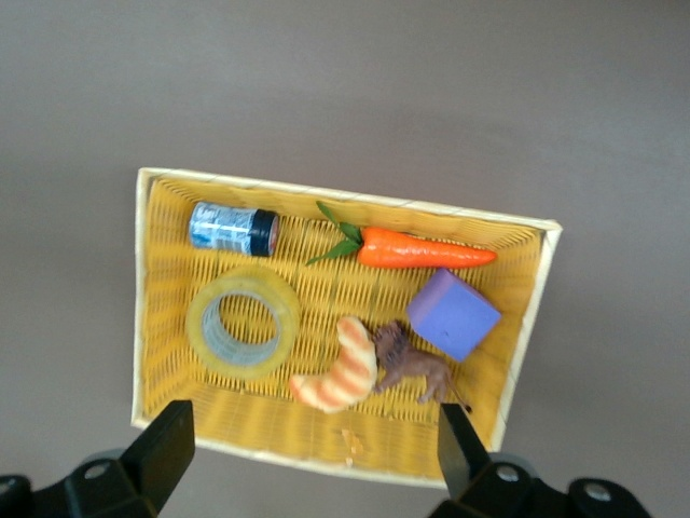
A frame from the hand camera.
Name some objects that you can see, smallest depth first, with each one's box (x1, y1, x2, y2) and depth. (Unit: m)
1. purple block: [406, 269, 500, 362]; 0.396 m
2. blue cylindrical bottle: [189, 202, 279, 257]; 0.405 m
3. orange toy carrot: [307, 202, 497, 269]; 0.414 m
4. brown lion figurine: [373, 321, 471, 412]; 0.440 m
5. clear tape roll: [187, 265, 300, 379]; 0.440 m
6. toy croissant: [289, 316, 377, 413]; 0.443 m
7. yellow wicker basket: [133, 168, 562, 487]; 0.471 m

